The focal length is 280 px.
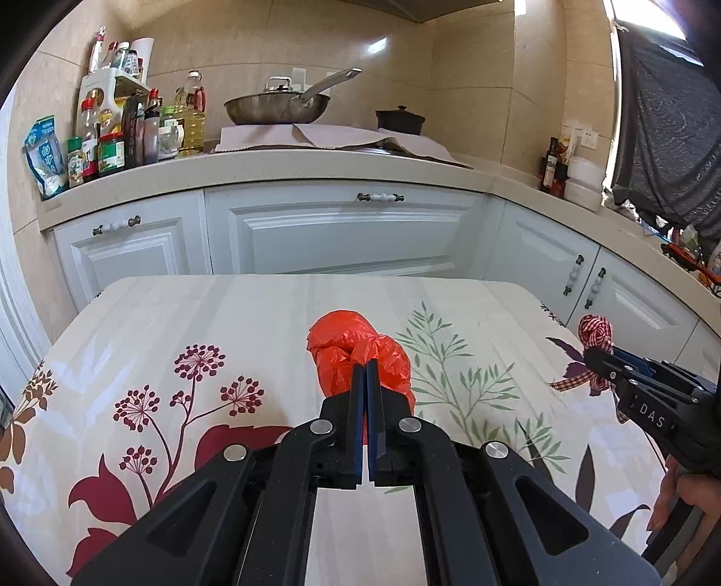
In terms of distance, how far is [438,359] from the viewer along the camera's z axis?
0.929ft

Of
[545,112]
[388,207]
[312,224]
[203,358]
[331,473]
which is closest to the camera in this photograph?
[331,473]

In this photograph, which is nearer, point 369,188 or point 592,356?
point 592,356

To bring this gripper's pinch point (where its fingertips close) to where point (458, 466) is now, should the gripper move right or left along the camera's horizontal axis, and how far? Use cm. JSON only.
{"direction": "right", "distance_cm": 2.5}

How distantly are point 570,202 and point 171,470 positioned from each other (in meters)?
1.305

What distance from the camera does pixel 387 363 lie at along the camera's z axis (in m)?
0.129

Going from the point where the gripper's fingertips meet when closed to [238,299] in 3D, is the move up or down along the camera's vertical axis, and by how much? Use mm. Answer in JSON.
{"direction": "up", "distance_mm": 38}

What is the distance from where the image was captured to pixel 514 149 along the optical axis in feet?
2.626

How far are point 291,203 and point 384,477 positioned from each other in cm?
56.3

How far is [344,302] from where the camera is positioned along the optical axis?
0.359 m

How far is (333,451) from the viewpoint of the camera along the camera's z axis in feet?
0.239

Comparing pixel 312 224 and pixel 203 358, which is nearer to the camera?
pixel 203 358

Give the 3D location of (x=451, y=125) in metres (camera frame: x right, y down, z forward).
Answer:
(0.369, -0.751, 0.961)

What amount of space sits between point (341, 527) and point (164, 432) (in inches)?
6.19

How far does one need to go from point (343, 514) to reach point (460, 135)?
1.215 meters

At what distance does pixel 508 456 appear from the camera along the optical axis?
6.1 cm

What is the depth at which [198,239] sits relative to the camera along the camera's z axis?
476 mm

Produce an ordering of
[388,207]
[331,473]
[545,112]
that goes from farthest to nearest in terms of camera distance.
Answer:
1. [545,112]
2. [388,207]
3. [331,473]

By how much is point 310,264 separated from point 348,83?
0.841 m

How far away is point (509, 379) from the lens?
0.862 feet

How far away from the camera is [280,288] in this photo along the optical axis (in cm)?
37.1

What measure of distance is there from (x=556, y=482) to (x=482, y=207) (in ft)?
2.654

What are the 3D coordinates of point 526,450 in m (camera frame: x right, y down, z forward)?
(0.143, 0.131, 0.187)

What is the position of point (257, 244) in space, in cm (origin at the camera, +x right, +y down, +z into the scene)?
(-23.0, -12.6, 55.8)

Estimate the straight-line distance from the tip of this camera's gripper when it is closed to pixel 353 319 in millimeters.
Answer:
35

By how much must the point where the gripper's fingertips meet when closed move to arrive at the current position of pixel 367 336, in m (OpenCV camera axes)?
(0.002, -0.018, 0.011)

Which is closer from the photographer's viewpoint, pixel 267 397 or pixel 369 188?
pixel 267 397
